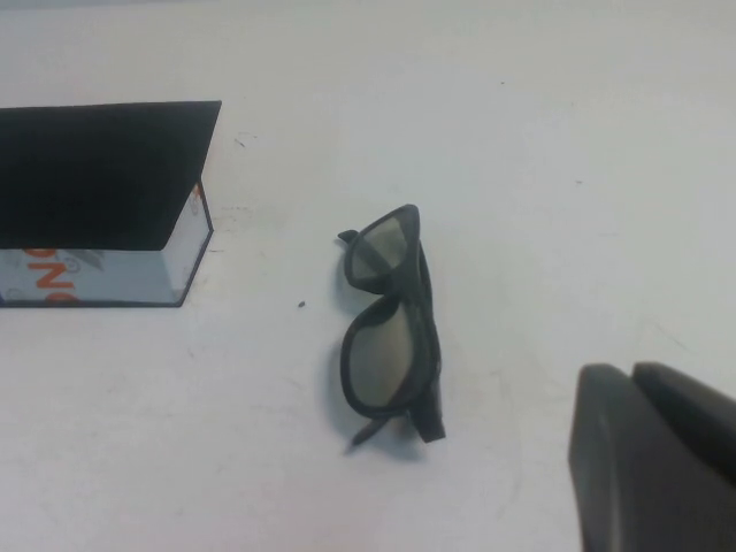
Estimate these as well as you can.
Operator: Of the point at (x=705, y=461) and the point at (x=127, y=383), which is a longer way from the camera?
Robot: My answer is the point at (x=127, y=383).
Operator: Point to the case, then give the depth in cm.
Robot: (x=98, y=190), 36 centimeters
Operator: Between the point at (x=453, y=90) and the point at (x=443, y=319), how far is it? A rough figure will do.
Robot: The distance is about 26 centimeters.
